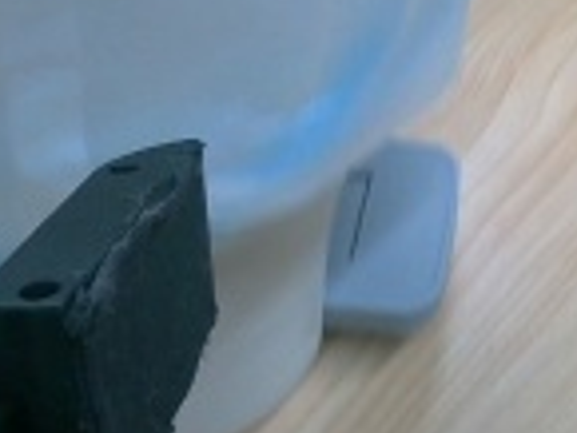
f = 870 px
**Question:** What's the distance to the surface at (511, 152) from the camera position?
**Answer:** Close to 12.6 inches.

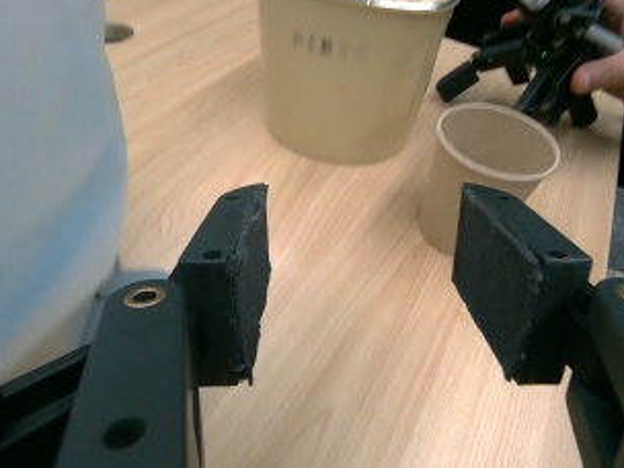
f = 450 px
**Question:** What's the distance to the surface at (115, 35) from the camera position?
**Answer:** Close to 18.6 inches.

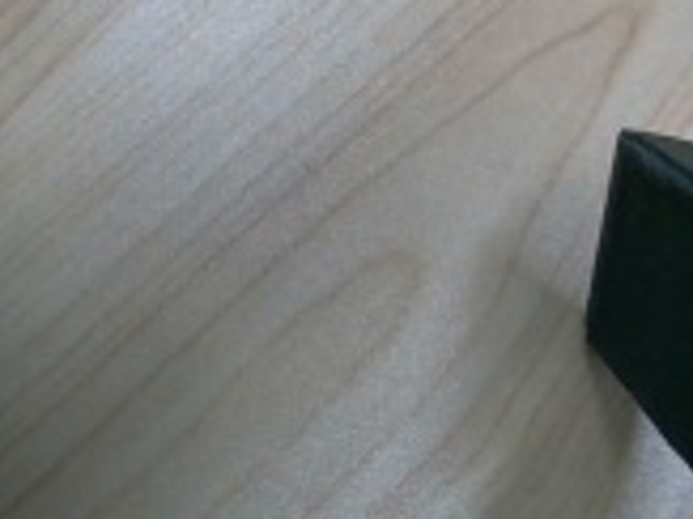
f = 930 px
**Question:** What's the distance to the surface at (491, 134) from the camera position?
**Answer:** Close to 4.7 inches.

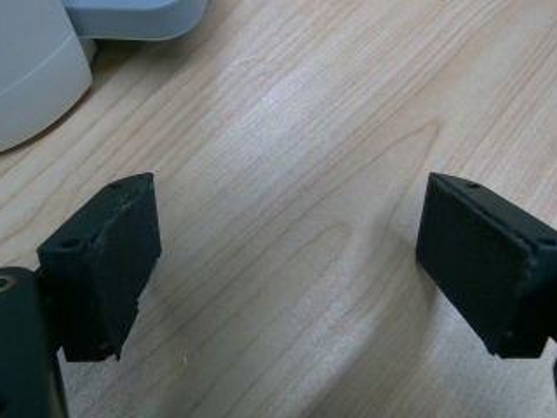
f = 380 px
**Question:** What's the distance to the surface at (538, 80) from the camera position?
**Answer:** Close to 5.4 inches.

